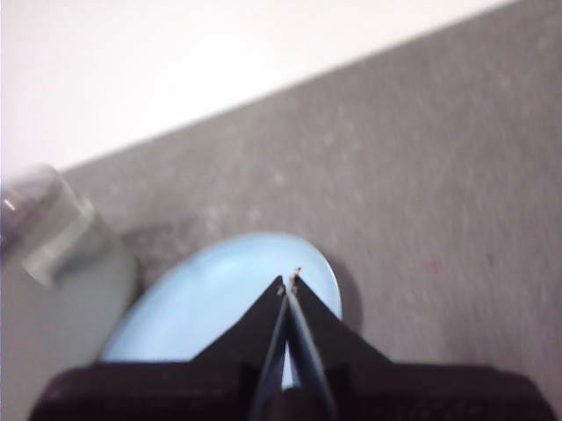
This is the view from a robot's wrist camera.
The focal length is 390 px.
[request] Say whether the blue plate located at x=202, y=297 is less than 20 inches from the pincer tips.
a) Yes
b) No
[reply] a)
